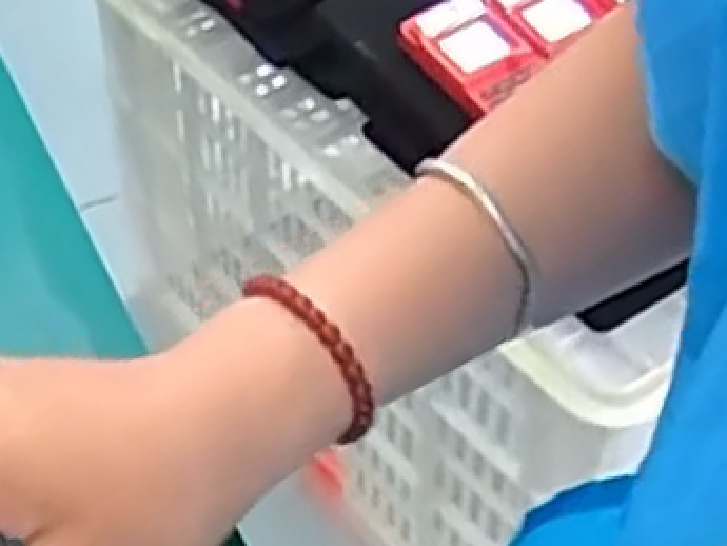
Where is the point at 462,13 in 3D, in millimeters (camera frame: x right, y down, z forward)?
(62, -164, 912)

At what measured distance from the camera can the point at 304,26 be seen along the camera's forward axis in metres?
0.999

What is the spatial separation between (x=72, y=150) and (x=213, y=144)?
1192mm

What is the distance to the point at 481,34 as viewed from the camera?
903mm

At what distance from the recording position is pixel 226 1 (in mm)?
1065

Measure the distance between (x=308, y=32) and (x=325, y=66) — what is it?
32 millimetres

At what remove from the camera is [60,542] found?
13.94 inches

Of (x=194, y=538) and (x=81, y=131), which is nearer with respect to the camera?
(x=194, y=538)

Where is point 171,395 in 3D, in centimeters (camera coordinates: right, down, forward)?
(-5.1, 3.3, 38.4)

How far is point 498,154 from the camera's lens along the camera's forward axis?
43.4cm

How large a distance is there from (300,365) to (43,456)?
0.240 feet

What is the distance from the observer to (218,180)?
1.188 metres

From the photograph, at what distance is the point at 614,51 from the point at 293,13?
1.894 ft

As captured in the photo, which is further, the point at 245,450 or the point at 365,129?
the point at 365,129

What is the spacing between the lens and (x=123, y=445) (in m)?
0.369

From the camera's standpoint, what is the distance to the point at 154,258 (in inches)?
56.97

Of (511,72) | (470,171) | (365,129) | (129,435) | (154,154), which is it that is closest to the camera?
(129,435)

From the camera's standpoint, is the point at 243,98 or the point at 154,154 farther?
the point at 154,154

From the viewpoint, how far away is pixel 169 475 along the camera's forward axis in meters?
0.372

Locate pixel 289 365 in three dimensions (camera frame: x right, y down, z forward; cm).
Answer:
(-2.0, 2.5, 39.1)

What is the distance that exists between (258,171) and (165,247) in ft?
1.092

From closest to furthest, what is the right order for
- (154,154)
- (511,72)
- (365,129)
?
(511,72)
(365,129)
(154,154)

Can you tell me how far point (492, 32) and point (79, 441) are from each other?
1.944 feet
